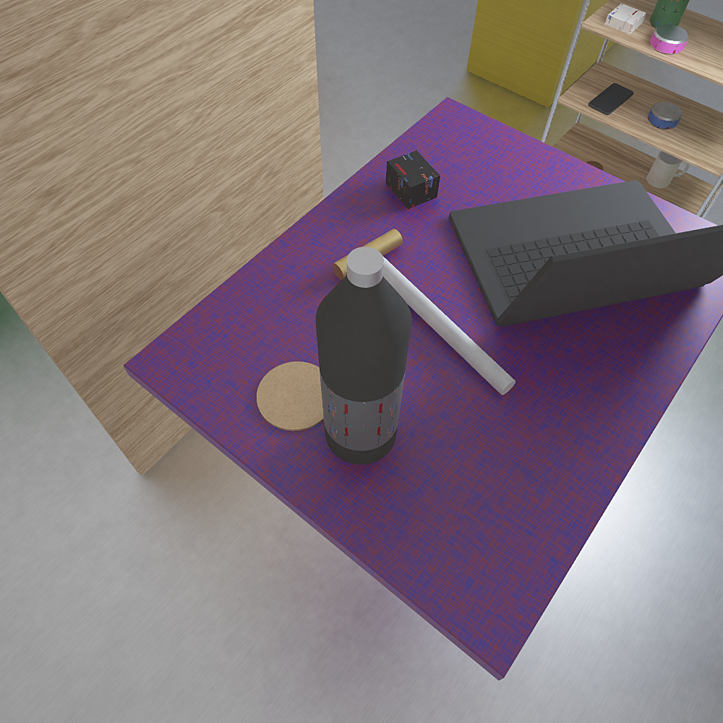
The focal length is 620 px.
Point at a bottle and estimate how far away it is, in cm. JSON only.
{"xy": [362, 359], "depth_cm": 54.0}
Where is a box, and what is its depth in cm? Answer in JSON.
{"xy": [412, 179], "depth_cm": 93.8}
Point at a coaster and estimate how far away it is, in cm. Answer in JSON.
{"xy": [291, 396], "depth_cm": 78.0}
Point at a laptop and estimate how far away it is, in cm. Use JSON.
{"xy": [583, 276], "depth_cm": 71.7}
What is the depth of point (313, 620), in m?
1.46
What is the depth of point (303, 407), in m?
0.77
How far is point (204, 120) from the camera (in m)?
1.14
